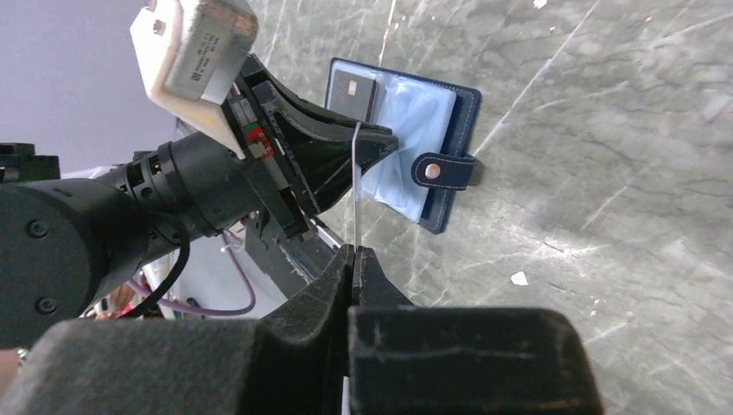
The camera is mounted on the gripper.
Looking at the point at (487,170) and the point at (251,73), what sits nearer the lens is the point at (251,73).
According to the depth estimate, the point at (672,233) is 17.2 cm from the camera.
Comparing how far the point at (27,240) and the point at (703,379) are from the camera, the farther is the point at (703,379).
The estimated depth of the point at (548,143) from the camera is 21.0 cm.
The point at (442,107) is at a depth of 24.7 cm.
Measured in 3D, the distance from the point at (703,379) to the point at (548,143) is 13.2 cm.
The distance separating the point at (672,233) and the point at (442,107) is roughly 14.3 cm.
